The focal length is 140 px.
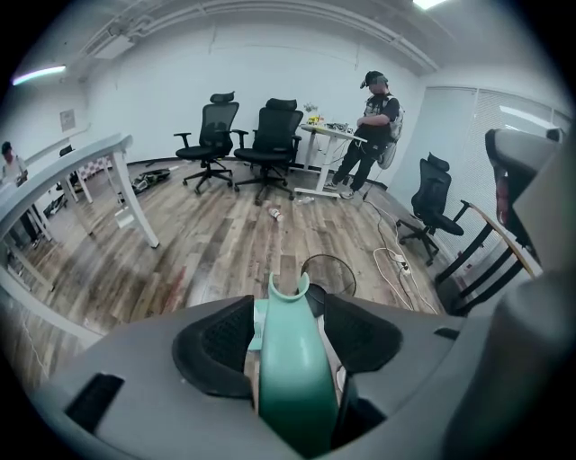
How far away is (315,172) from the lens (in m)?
2.427

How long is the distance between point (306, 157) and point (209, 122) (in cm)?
155.0

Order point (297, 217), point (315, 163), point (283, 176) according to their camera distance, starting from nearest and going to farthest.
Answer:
point (297, 217) < point (283, 176) < point (315, 163)

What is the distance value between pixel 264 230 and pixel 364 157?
1.454 m

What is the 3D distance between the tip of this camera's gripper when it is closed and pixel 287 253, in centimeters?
80.7

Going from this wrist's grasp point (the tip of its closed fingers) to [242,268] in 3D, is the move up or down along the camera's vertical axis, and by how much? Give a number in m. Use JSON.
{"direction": "down", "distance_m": 0.177}

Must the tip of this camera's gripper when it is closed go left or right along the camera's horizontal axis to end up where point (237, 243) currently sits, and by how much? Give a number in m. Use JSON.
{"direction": "left", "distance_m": 0.369}

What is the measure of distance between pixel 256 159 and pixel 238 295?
1.038 meters

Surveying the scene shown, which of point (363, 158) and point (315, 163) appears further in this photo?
point (315, 163)

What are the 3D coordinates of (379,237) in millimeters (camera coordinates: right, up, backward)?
(911, -80, -1229)

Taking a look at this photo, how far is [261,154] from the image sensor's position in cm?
108.4

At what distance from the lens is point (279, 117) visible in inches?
51.56

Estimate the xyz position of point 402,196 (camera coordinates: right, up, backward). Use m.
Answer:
(2.235, 0.663, -2.185)

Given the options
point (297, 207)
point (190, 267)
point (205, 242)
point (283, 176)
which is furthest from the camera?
point (283, 176)

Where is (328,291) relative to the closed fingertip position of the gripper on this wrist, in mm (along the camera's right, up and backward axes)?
(220, -311, -633)

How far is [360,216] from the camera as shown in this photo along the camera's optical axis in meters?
1.484

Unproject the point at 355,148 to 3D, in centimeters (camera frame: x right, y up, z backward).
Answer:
(81.1, 100.5, -143.7)

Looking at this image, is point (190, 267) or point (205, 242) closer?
point (190, 267)

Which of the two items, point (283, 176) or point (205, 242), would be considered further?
point (283, 176)

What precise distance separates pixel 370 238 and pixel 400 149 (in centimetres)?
243.4

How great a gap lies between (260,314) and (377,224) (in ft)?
4.966

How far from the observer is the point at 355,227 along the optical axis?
50.42 inches

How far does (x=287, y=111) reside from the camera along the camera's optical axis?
1.292m

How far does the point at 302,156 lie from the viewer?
2357 mm

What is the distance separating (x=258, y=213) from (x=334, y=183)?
1.319m

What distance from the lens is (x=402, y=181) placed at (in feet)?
7.185

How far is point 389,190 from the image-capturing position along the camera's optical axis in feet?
8.458
